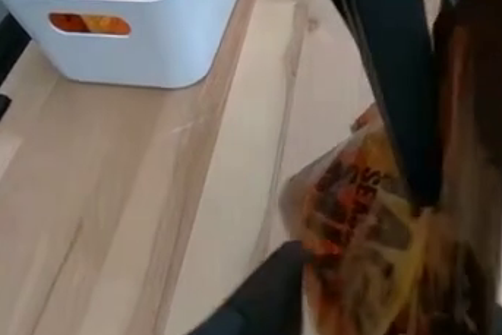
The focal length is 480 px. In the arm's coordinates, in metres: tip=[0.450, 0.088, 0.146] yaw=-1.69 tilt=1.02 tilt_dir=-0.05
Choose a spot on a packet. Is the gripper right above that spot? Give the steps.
Packet: at (409, 277)
Where the gripper would land: (338, 258)
Gap right in the picture ≈ 0.012 m
Gap up in the picture ≈ -0.016 m
Picture right, in the arm's axes = (cos(yaw), sin(yaw)) = (cos(-1.69), sin(-1.69)) = (-0.119, -0.993)
Picture up, in the arm's axes = (-sin(yaw), cos(yaw)) = (0.993, -0.119)
Move = gap right × picture right + gap up × picture up = 0.012 × (-0.119, -0.993) + (-0.016) × (0.993, -0.119) = (-0.017, -0.010) m
Goal = tip + move = (0.450, 0.088) + (-0.017, -0.010) = (0.433, 0.078) m
Distance to move = √((-0.017)² + (-0.010)²) = 0.01972 m
Lined up (within 0.02 m)? 0.01972 < 0.02, so yes
